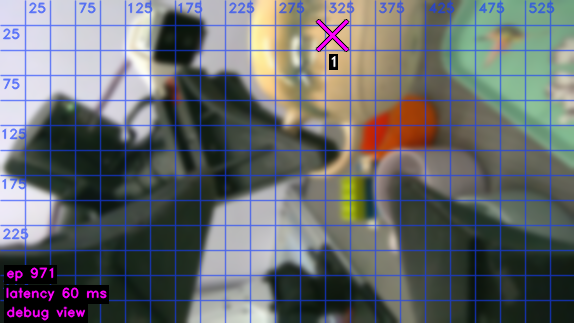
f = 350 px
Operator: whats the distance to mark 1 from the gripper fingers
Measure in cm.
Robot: 7.6 centimetres
